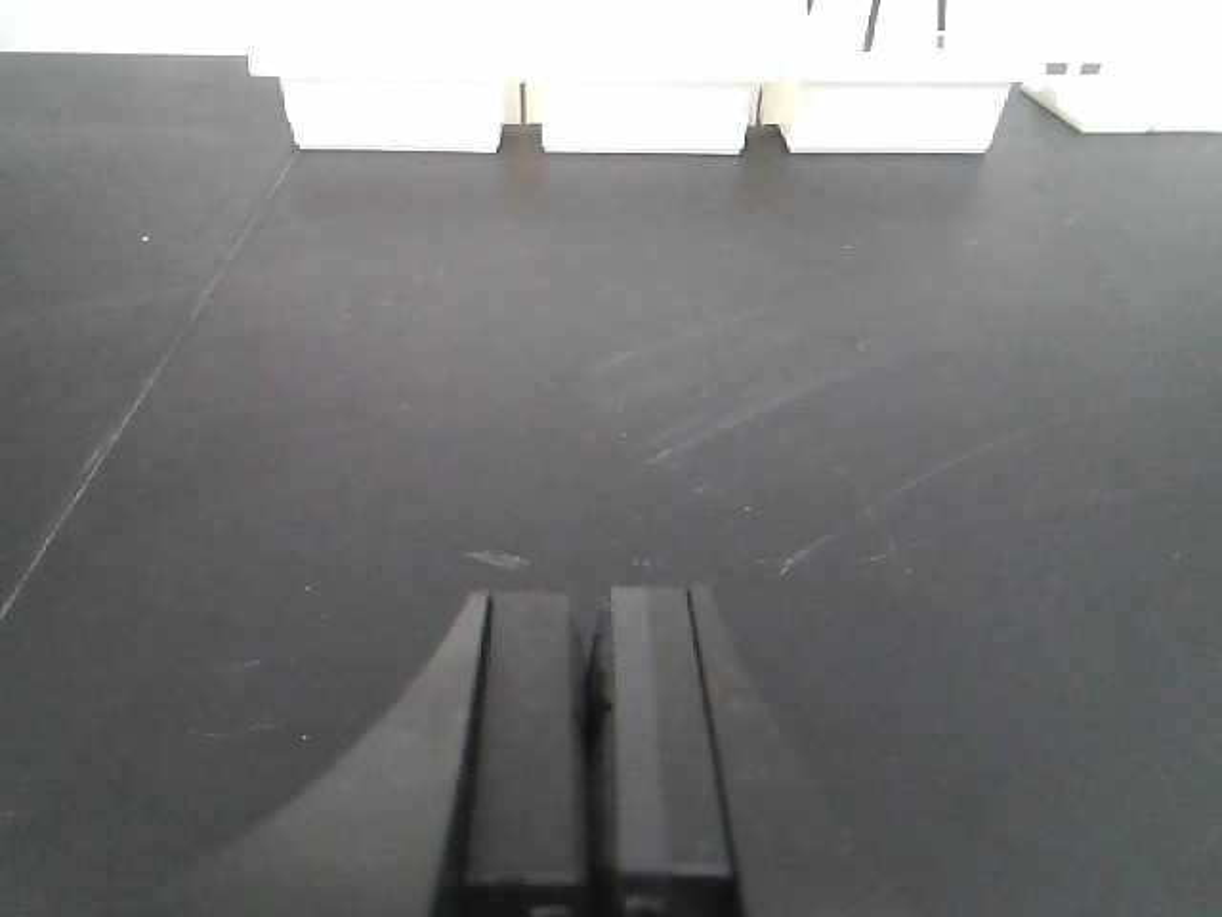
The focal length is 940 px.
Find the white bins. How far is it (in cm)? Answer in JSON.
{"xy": [640, 115], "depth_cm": 59.4}
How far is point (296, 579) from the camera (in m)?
0.305
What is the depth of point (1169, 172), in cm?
58.8
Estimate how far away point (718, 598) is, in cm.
30.1
